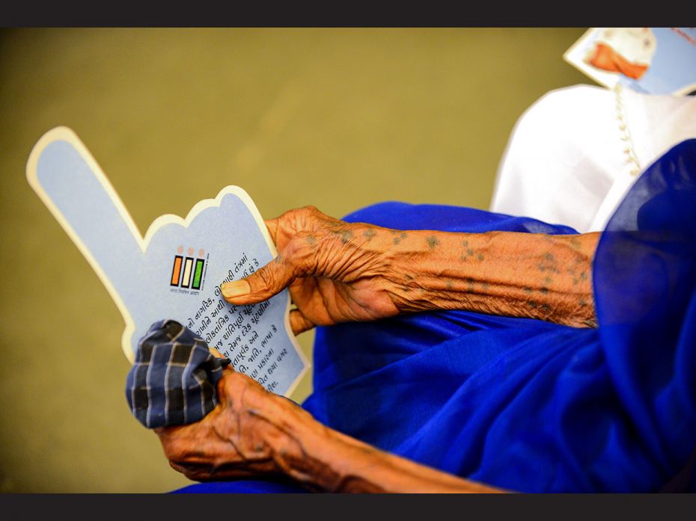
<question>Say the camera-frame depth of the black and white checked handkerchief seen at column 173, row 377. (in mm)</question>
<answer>Approx. 654 mm</answer>
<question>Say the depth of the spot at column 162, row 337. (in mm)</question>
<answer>Approx. 670 mm</answer>
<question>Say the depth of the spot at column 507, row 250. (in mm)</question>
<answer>Approx. 788 mm</answer>
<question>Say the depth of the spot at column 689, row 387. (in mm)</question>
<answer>Approx. 675 mm</answer>
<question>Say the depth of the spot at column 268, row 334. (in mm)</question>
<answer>Approx. 791 mm</answer>
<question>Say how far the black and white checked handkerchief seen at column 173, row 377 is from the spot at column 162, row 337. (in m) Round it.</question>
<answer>Approx. 0.03 m</answer>
